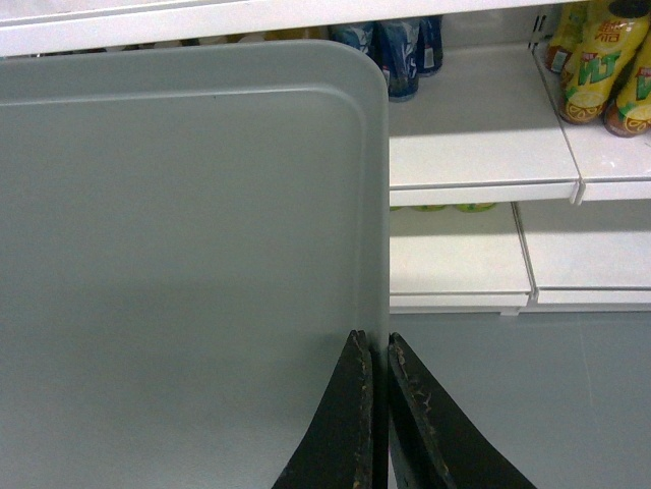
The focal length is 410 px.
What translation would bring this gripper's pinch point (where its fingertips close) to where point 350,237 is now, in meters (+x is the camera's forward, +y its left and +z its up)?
(0.023, 0.004, 0.027)

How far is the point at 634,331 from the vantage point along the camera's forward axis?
876 millimetres

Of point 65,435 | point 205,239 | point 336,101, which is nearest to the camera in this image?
point 65,435

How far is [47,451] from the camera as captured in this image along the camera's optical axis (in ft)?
0.34

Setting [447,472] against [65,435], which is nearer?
[447,472]

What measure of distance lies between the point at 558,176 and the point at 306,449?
0.65m

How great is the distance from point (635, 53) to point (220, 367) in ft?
2.25

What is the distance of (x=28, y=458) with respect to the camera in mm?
105

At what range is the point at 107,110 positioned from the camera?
16.4cm

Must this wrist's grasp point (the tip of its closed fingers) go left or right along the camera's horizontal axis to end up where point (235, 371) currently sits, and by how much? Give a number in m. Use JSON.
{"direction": "left", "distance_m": 0.034}

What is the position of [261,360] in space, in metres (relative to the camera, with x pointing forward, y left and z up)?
(0.107, 0.019, -0.028)

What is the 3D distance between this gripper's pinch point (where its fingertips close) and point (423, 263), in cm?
76.9

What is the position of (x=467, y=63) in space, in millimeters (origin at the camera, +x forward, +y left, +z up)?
(771, -256, 359)

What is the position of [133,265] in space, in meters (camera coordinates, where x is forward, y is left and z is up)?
(0.126, 0.062, -0.004)

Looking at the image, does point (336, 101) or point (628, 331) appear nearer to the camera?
point (336, 101)

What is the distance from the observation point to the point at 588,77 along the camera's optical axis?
1.932 ft

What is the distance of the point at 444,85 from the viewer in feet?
2.46

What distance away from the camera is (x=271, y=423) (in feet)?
0.33

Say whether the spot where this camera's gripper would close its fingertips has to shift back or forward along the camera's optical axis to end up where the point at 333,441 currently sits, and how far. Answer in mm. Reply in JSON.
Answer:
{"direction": "back", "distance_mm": 36}

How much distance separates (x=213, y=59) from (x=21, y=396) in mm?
125

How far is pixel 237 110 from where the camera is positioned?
15.6 cm

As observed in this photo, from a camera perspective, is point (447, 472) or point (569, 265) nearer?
point (447, 472)

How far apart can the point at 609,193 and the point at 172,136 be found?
64.4cm

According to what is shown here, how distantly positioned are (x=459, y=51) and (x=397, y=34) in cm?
21.1

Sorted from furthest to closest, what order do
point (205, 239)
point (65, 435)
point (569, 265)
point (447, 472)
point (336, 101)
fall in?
1. point (569, 265)
2. point (336, 101)
3. point (205, 239)
4. point (65, 435)
5. point (447, 472)

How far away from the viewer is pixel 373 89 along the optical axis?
0.14m

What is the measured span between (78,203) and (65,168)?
0.02 m
